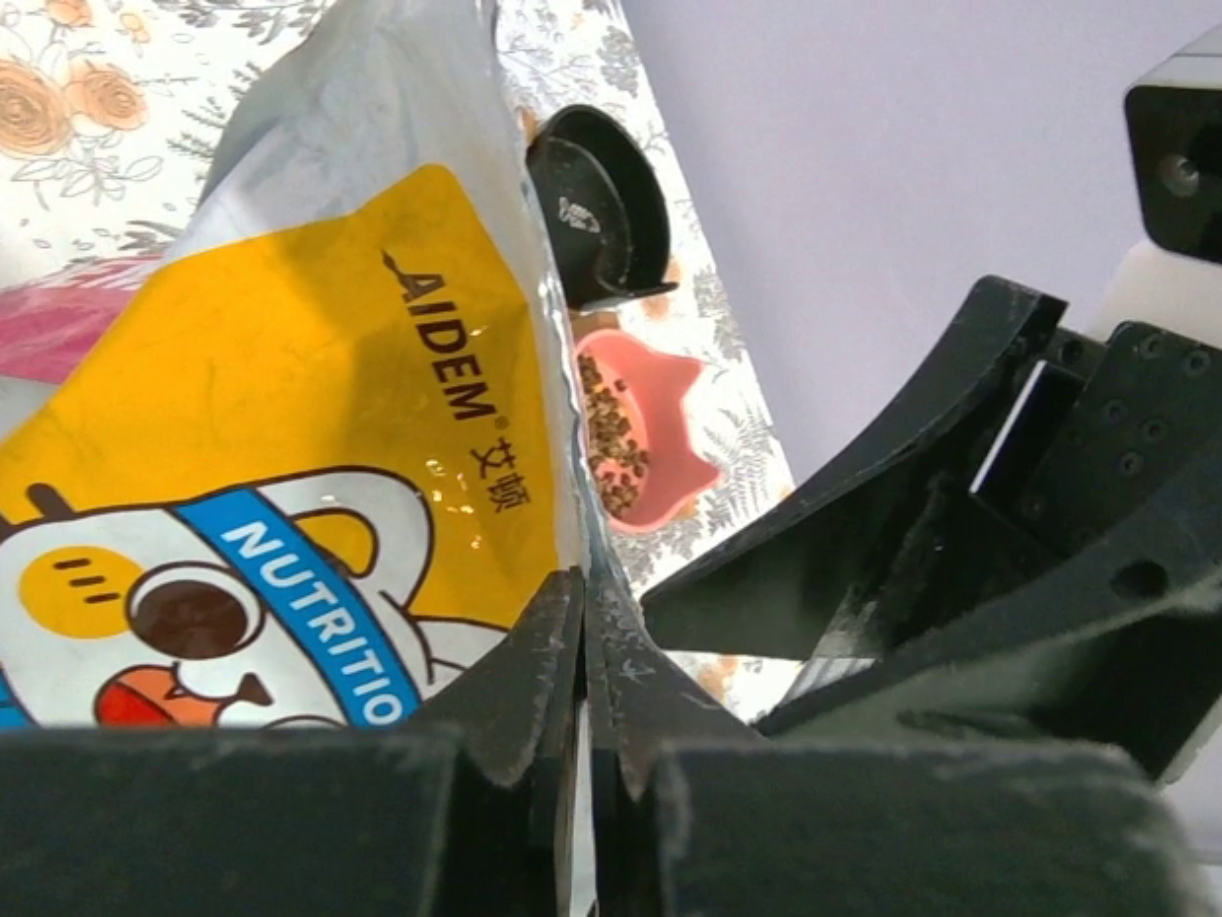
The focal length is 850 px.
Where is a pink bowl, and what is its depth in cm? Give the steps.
Pixel: (655, 373)
Edge pixels: (636, 340), (671, 518)
Apparent size = sqrt((671 - 636)**2 + (518 - 340)**2) = 181 px
True size ~ 11.7 cm
Depth = focal length * true size / apparent size = 850 * 11.7 / 181 = 54.9 cm
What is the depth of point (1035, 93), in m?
0.602
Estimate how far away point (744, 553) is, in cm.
18.9
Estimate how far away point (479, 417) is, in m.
0.160
